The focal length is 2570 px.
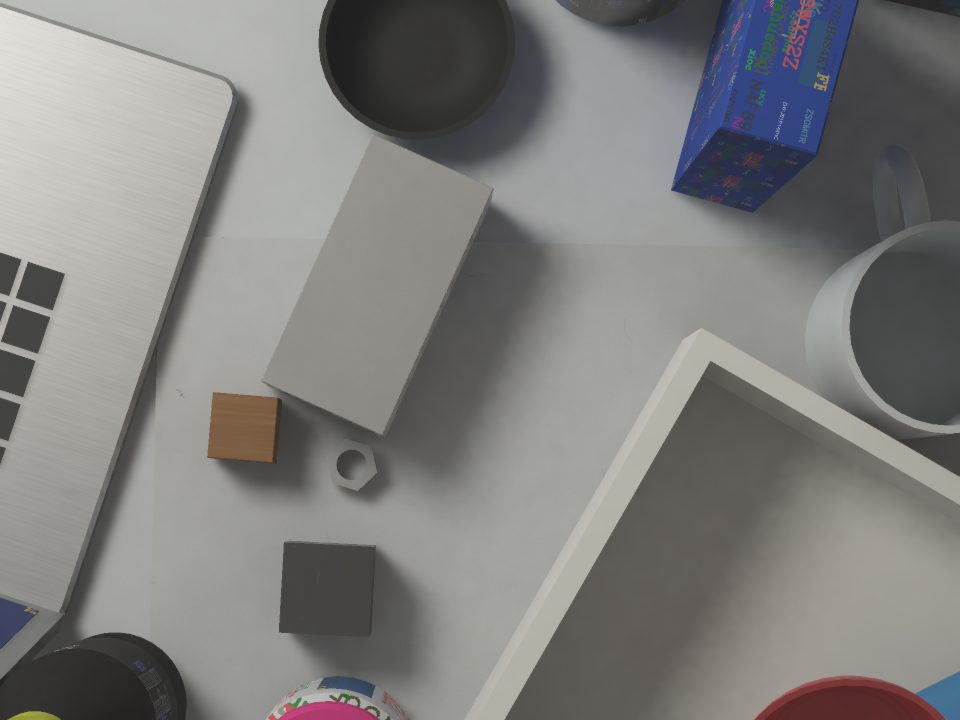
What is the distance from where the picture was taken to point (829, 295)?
1.037 metres

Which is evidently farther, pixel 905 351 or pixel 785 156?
pixel 905 351

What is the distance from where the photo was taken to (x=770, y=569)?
1074 millimetres

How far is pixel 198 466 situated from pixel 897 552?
0.294 meters

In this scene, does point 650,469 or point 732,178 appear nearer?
point 732,178

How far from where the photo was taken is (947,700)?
1026 millimetres

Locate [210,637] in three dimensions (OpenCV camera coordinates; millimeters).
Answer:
(-112, 116, 1071)

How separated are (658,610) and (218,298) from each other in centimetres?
22.6

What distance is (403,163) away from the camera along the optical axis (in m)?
1.034

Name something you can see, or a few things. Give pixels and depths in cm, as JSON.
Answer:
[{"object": "mug", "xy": [894, 315], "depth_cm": 108.0}, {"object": "cube", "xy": [327, 588], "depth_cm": 103.7}]

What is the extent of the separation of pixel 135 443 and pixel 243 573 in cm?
7.1

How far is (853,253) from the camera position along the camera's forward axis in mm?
1085

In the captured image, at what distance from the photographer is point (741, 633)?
3.519ft

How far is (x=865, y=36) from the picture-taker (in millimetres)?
1091

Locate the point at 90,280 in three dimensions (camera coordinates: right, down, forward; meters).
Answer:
(-0.162, -0.033, 1.067)

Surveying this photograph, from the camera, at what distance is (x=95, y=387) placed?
3.494ft

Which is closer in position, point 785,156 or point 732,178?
point 785,156

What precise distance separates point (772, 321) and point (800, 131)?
193mm
